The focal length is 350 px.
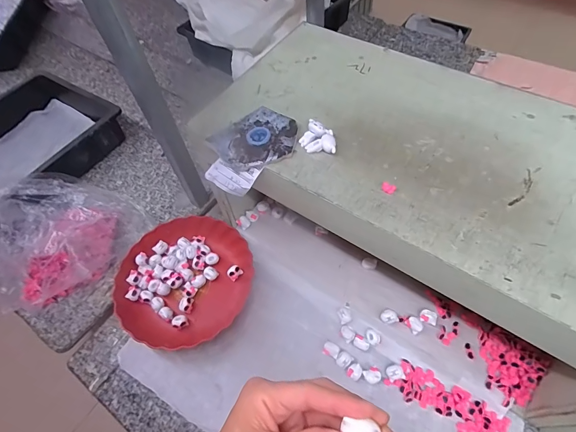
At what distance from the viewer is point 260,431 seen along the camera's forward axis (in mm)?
225

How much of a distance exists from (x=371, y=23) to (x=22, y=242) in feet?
3.560

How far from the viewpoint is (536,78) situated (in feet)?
2.868

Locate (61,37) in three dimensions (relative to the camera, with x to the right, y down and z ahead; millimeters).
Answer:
(-775, -609, 1174)

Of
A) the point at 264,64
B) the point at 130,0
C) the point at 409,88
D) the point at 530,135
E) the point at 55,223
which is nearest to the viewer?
the point at 530,135

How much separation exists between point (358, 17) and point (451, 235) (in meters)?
0.988

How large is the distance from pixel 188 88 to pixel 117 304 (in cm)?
67.0

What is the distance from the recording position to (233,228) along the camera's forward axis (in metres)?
0.668

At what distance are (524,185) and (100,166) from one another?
85.5 cm

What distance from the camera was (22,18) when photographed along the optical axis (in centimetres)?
112.0

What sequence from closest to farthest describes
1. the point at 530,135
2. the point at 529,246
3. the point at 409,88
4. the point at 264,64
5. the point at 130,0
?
1. the point at 529,246
2. the point at 530,135
3. the point at 409,88
4. the point at 264,64
5. the point at 130,0

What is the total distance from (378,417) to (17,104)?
110.8cm

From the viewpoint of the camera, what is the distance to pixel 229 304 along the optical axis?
0.629 m

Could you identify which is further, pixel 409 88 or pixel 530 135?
pixel 409 88

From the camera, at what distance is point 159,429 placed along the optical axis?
539 millimetres

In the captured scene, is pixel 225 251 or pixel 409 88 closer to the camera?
pixel 409 88

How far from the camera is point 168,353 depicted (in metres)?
0.588

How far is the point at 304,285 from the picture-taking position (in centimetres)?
63.0

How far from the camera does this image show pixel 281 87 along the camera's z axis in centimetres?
50.4

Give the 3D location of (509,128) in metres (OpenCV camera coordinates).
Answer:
(0.270, -0.107, 0.426)

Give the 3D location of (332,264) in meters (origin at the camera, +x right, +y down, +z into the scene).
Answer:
(0.083, 0.089, 0.642)

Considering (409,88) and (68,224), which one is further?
(68,224)

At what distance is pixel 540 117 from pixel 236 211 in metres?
0.497
